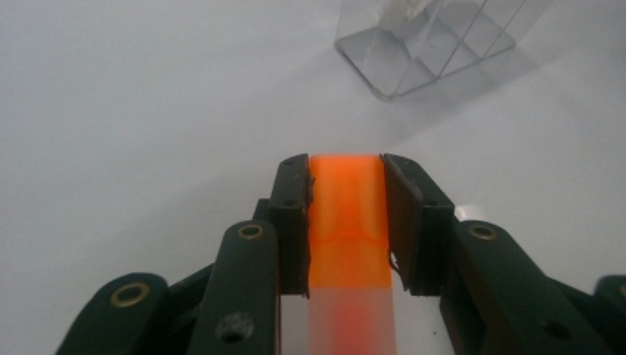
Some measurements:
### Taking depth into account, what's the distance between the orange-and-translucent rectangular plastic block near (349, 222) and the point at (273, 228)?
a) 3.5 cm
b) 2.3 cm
b

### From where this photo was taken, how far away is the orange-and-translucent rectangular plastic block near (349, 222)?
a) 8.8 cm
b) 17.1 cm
a

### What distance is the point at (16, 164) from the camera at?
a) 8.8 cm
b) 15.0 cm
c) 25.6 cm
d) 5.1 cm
b

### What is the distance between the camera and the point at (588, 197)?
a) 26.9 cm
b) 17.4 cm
b

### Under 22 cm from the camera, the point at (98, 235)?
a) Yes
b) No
a

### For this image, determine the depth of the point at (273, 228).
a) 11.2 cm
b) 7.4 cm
b

